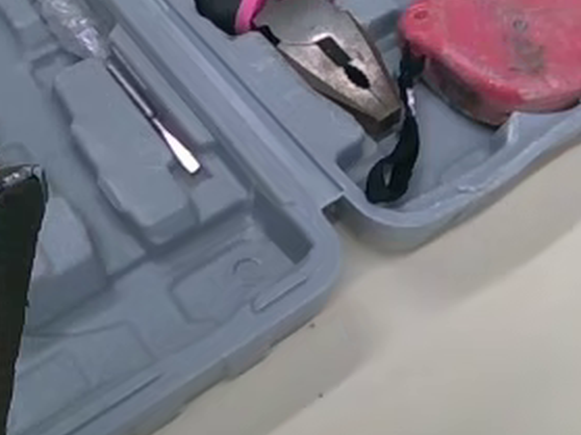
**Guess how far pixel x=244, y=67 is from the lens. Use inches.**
9.5 inches

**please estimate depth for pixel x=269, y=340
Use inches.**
8.3 inches

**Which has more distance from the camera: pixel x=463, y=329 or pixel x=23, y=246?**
pixel x=463, y=329

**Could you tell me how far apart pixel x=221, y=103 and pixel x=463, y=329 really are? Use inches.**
3.6 inches

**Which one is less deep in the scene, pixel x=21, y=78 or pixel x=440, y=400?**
pixel x=440, y=400

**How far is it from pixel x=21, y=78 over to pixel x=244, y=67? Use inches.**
2.9 inches

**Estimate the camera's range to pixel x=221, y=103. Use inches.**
9.3 inches

